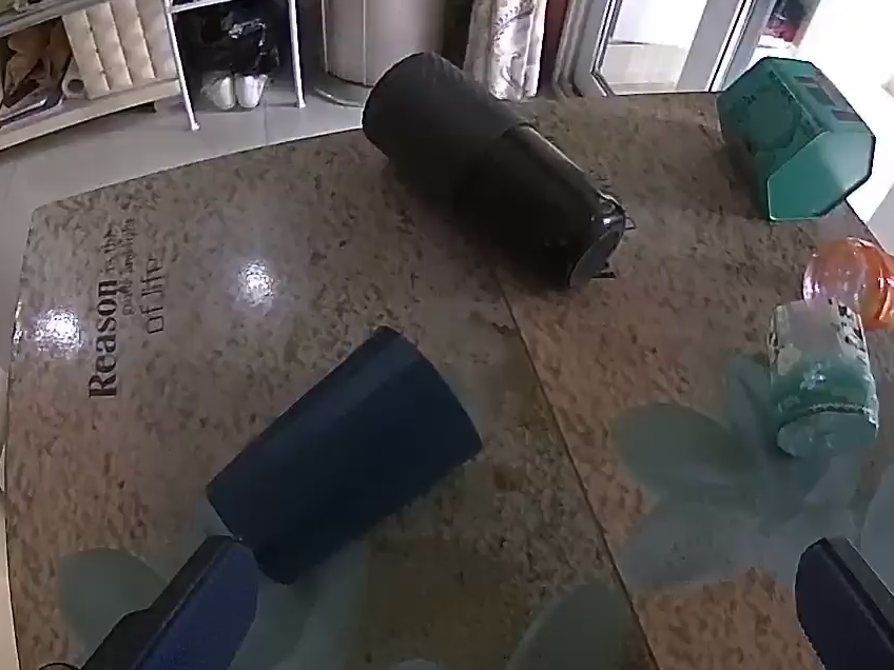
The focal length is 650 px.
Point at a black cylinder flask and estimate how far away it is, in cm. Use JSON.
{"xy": [493, 184], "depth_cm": 36.6}
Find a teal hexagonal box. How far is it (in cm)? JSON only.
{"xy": [794, 153], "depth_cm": 41.1}
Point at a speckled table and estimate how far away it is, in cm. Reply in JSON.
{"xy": [362, 290], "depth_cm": 38.5}
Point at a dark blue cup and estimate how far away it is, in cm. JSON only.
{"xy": [346, 453], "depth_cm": 26.6}
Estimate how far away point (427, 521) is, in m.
0.32
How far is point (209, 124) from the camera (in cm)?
148.6
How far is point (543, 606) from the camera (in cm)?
30.4
